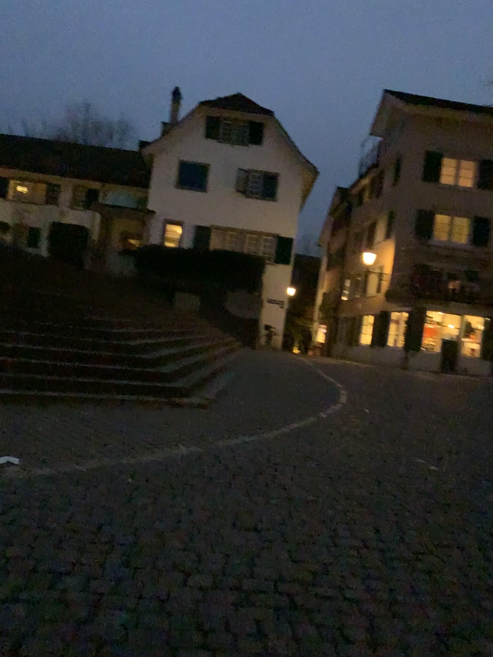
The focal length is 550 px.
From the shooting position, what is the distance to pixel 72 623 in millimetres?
2168

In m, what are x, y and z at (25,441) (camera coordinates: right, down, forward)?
(-1.94, 1.06, 4.81)

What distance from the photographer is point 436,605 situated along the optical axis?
2.67 m

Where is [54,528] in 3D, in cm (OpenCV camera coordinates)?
(-108, 117, 307)

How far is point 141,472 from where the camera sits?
439cm

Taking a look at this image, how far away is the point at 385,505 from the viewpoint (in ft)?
13.6

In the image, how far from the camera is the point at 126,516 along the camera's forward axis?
340 centimetres

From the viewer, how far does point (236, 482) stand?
438cm

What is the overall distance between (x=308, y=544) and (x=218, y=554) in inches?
23.6

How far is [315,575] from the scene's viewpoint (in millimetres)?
2865

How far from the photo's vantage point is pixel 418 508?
4.17 m

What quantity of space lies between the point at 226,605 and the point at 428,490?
9.05ft

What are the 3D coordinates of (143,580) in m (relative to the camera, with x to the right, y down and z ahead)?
(-0.48, 1.23, 2.60)

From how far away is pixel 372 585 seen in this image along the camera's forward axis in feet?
9.23
